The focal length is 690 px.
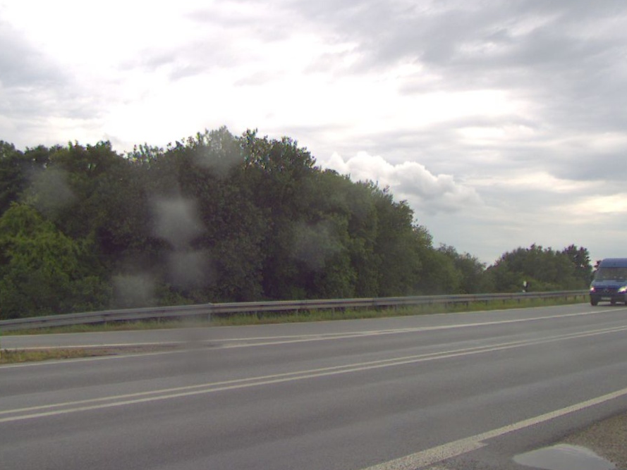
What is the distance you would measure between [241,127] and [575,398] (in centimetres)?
3525

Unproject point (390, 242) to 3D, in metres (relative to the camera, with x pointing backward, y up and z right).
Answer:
(-50.17, -0.49, 5.22)

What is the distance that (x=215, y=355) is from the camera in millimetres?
12021

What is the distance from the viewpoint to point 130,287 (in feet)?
98.0

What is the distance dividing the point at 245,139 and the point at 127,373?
32.0 m

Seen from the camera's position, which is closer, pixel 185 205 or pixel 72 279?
pixel 72 279

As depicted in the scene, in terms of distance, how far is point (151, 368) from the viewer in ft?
33.6

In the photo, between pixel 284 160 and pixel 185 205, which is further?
pixel 284 160

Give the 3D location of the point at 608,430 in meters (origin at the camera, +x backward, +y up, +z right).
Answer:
(-6.80, -1.75, 2.68)

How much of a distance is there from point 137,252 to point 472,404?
28.9m

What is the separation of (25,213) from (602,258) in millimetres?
32619

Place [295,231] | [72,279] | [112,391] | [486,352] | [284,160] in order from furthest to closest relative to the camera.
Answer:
1. [284,160]
2. [295,231]
3. [72,279]
4. [486,352]
5. [112,391]

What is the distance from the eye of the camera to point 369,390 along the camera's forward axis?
8.53 m

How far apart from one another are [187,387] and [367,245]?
37812mm

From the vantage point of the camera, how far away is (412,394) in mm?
8316

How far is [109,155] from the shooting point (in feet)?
118

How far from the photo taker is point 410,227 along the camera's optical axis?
207 ft

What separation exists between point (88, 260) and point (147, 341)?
2246 centimetres

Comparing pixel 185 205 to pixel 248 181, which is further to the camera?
pixel 248 181

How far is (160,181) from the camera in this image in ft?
111

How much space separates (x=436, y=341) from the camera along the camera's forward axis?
15.0m

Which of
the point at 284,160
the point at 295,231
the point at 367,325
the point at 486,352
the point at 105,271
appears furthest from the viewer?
the point at 284,160

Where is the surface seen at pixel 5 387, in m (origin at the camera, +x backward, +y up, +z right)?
(-8.32, -1.86, -3.91)
